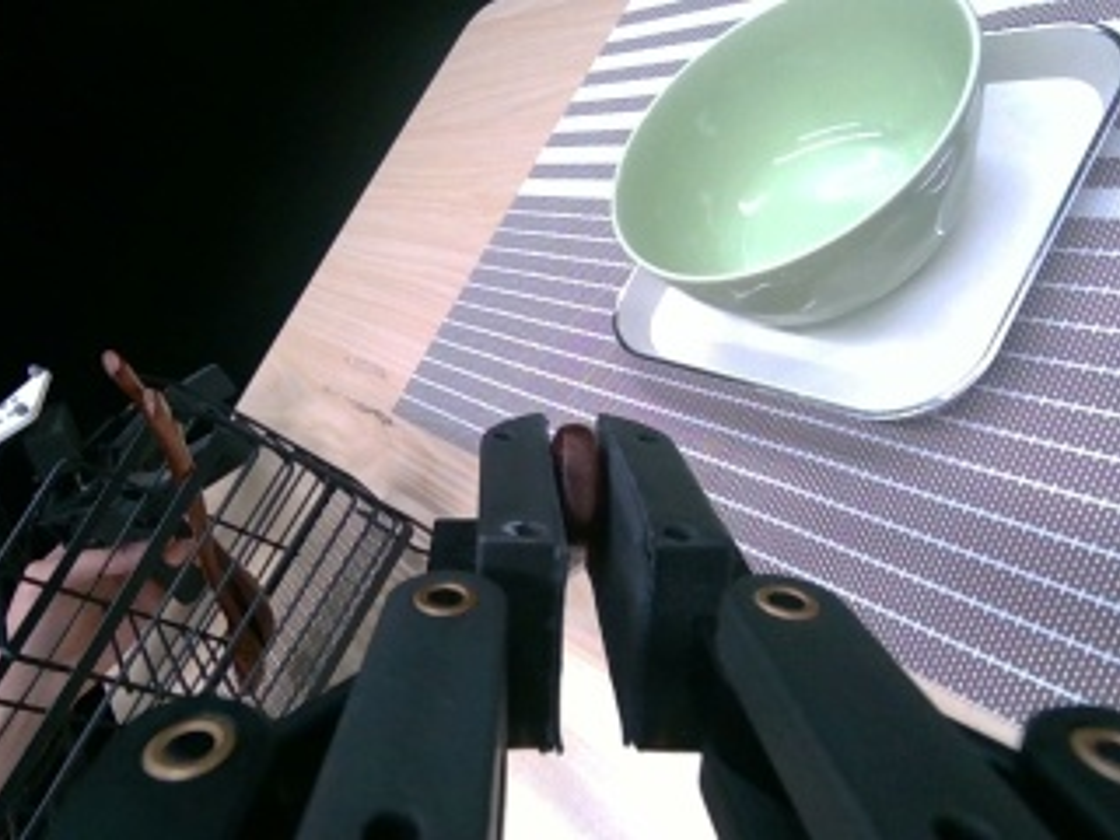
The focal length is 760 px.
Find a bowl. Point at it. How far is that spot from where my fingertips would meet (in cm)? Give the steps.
Where the fingertips would meet: at (552, 464), depth ≈ 11.2 cm
Bowl: at (796, 166), depth ≈ 30.1 cm
Ahead = object depth - fingertip depth = 30.1 - 11.2 = 18.9 cm
Right of the fingertips ≈ 11.2 cm
Down from the fingertips ≈ -10.7 cm
Total distance = sqrt(ahead^2 + right^2 + down^2) = sqrt(18.9^2 + 11.2^2 + (-10.7)^2) = 24.4 cm
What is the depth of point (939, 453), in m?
0.236
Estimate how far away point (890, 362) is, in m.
0.256
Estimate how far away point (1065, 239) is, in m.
0.239
